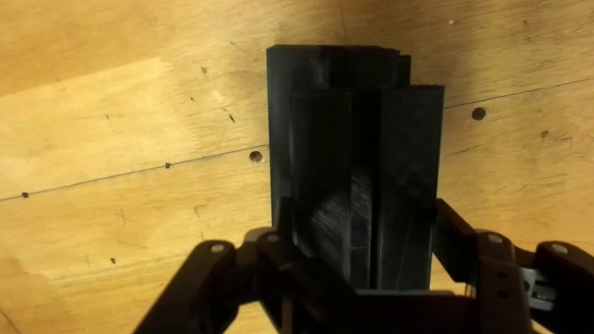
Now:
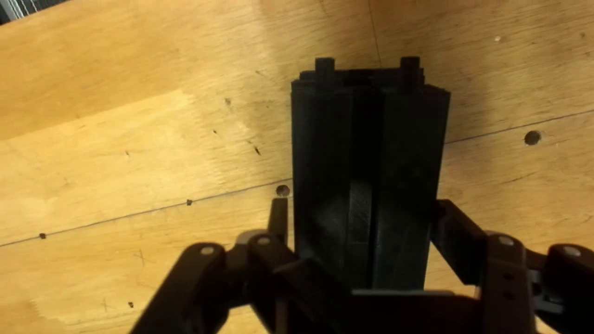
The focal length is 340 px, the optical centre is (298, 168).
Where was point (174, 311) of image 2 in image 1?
on the gripper
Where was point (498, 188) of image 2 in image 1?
[448, 158]
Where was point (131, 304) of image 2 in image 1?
[113, 260]
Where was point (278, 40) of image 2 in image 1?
[252, 13]
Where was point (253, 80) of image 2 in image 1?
[228, 50]
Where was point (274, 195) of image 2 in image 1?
[248, 160]
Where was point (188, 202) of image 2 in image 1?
[167, 165]
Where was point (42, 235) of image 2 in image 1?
[25, 194]
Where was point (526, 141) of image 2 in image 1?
[473, 116]
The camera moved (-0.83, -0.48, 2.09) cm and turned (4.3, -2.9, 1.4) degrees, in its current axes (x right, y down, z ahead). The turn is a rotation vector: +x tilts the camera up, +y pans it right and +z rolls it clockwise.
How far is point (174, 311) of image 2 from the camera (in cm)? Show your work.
Same point in image 1: it moves with the camera, so can't triangulate
Depth by eye ≈ 8.5 cm
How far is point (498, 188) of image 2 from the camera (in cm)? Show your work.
Same point in image 1: (448, 158)
Lens distortion: small
Corrected for the turn = (448, 158) rotated by (-4.3, 2.9, -1.4) degrees = (469, 180)
Parallax in x = 469 − 498 = -29 px
Pixels from centre = 469 − 298 = 171 px
Depth = (focal length × move right − pixels from centre × move ahead) ÷ parallax = (340 × (-0.83) − 171 × 2.09) ÷ (-29) = (-282.2 − 357.39) ÷ (-29) = -639.59 ÷ (-29) = 22.1 cm
